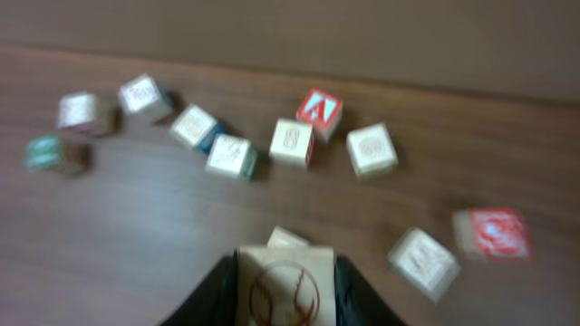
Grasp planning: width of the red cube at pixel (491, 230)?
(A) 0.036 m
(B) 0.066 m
(A)
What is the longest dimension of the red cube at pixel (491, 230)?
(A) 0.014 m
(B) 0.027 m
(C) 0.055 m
(C)
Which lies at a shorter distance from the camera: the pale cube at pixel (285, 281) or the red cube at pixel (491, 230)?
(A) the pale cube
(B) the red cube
(A)
